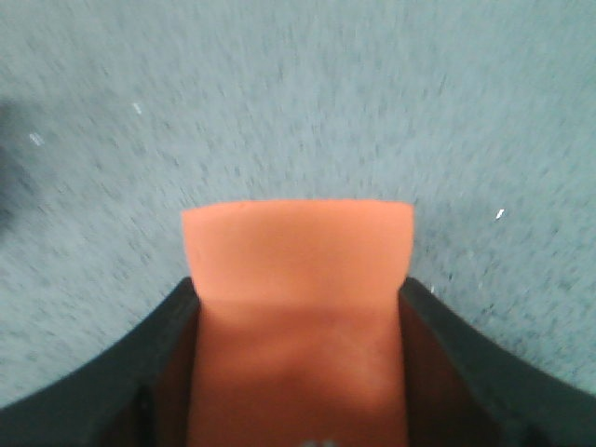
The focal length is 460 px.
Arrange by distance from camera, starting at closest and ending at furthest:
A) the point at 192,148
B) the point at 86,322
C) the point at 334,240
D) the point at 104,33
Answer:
the point at 334,240
the point at 86,322
the point at 192,148
the point at 104,33

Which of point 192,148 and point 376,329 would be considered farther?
point 192,148

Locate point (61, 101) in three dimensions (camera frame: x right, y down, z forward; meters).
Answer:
(-0.126, -0.054, 0.246)

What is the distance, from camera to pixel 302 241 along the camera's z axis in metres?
0.11

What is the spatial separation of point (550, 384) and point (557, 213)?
0.648 feet

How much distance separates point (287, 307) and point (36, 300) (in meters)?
0.15

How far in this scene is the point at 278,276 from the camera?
0.10 meters

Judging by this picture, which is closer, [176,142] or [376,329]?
[376,329]

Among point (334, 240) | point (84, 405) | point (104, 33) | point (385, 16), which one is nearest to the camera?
point (84, 405)

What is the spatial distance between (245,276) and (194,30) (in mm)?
212

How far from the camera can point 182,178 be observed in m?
0.23

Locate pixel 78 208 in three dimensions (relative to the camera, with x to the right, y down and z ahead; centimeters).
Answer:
(-10.6, 0.3, 22.2)

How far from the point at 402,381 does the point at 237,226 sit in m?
0.05

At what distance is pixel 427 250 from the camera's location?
228mm

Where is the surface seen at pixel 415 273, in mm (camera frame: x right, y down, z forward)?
(57, 34, 223)

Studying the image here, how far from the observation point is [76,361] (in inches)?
7.70

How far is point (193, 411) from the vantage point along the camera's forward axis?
10.0cm

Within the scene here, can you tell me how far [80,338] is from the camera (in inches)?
7.85

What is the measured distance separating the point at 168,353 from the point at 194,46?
0.733 feet

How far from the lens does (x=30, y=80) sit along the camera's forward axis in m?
0.25

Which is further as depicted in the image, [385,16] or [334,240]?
[385,16]

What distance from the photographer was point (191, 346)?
0.10m

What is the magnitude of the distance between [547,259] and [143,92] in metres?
0.23
